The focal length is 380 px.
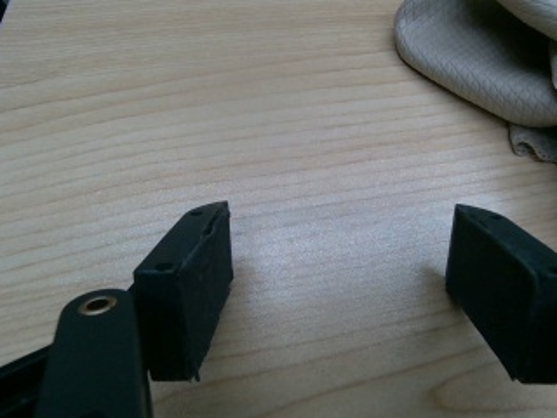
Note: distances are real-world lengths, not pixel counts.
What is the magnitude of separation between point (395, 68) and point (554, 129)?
0.205ft

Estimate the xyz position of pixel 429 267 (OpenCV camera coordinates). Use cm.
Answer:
(4.3, 1.7, 10.6)

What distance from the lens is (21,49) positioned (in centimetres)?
16.4

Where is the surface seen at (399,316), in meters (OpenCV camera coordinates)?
(0.033, 0.029, 0.099)

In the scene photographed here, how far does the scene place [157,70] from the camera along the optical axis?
15.3cm

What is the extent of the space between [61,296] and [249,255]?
53 millimetres

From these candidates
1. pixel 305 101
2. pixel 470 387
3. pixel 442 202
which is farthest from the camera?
pixel 305 101

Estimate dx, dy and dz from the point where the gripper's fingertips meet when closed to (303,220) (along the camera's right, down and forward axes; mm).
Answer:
(-10, -4, 3)

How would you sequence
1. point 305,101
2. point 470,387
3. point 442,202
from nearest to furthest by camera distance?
point 470,387 → point 442,202 → point 305,101

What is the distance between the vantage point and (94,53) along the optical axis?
0.526ft

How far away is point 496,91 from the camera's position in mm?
132

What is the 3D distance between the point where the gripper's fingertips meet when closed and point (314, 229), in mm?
7

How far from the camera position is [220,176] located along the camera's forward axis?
125 mm

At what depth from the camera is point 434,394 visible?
91 mm

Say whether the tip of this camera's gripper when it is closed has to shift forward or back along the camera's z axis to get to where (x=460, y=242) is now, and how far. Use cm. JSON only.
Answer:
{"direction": "back", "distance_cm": 2.8}

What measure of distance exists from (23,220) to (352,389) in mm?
109

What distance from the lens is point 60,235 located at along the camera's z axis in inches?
4.66

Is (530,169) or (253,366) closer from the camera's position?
(253,366)

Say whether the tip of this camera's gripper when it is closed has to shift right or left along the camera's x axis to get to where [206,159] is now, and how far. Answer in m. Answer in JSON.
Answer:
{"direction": "left", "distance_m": 0.042}

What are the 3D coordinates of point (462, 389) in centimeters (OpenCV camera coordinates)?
(4.6, 4.5, 9.1)

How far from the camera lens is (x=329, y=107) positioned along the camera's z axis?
0.453 ft

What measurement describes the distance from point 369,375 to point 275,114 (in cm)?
9.2

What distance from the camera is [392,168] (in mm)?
123

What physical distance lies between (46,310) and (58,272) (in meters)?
0.011

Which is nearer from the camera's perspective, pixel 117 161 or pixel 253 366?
pixel 253 366

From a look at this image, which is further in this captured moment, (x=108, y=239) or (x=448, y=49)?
(x=448, y=49)
